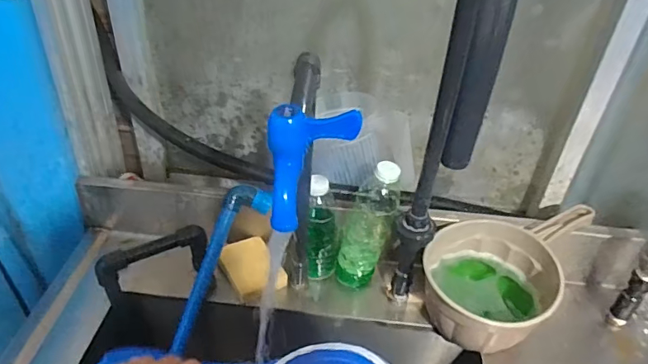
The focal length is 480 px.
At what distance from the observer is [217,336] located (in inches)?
29.31

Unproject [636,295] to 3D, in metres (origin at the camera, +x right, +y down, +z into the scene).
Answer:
(0.421, 0.154, 0.663)

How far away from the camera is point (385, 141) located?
0.70m

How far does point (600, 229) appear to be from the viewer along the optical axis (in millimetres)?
694

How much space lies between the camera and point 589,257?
2.410ft

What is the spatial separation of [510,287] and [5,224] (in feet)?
2.73

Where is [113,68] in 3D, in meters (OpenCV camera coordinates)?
(-0.347, -0.188, 0.792)

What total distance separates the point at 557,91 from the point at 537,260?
255mm

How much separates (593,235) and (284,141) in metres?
0.54

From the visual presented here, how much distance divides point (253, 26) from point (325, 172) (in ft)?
0.84

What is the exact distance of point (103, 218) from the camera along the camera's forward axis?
785mm

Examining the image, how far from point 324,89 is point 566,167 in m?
0.39

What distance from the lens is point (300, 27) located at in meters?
0.72

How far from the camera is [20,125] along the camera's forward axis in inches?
29.25

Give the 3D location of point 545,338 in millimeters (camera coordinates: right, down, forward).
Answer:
(313, 221, 691)

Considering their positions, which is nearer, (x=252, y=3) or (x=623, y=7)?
(x=623, y=7)

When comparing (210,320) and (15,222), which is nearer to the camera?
(210,320)

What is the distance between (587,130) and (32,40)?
80.7 centimetres

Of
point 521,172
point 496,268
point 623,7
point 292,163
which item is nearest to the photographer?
point 292,163

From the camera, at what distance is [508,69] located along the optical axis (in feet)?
2.29

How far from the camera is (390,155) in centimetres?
70.7

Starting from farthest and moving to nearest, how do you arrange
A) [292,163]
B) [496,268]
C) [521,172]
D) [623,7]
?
[521,172] > [496,268] > [623,7] > [292,163]
